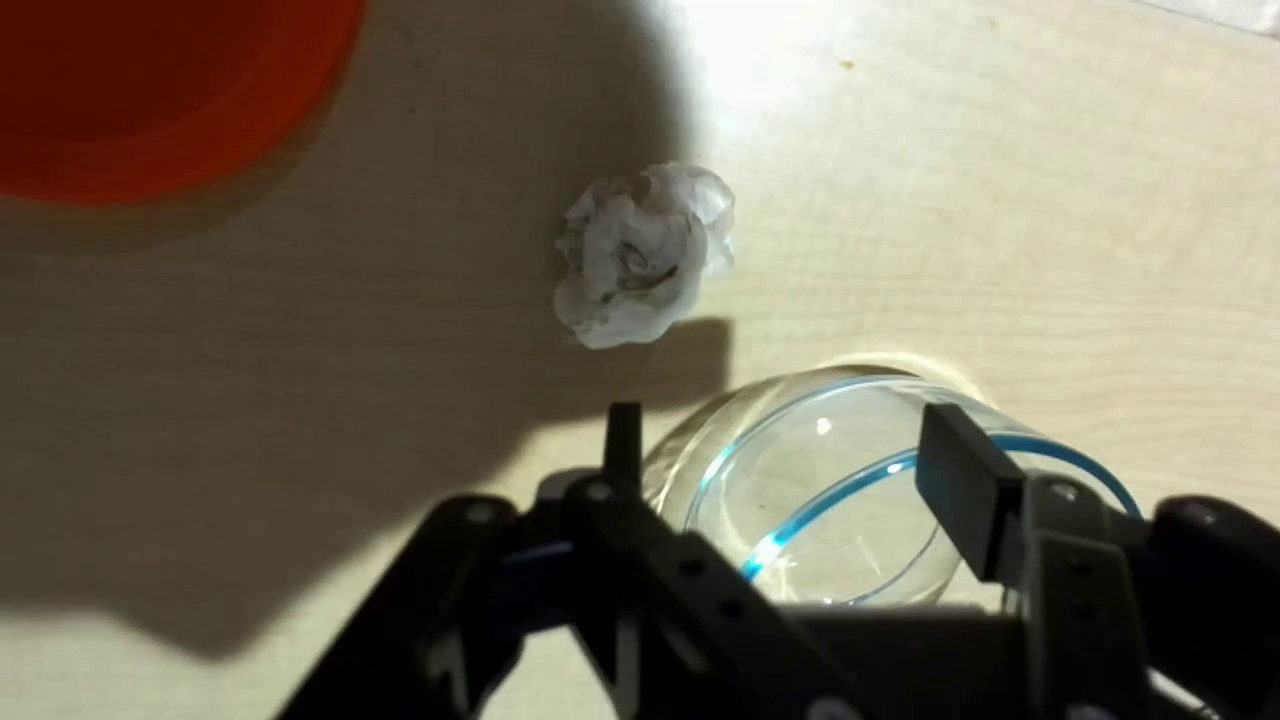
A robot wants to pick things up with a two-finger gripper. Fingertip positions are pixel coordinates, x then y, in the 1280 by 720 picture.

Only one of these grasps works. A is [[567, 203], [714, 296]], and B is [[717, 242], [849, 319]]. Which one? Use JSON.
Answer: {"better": "A", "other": "misses"}

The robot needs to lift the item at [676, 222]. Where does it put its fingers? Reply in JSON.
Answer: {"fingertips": [[520, 258], [754, 291]]}

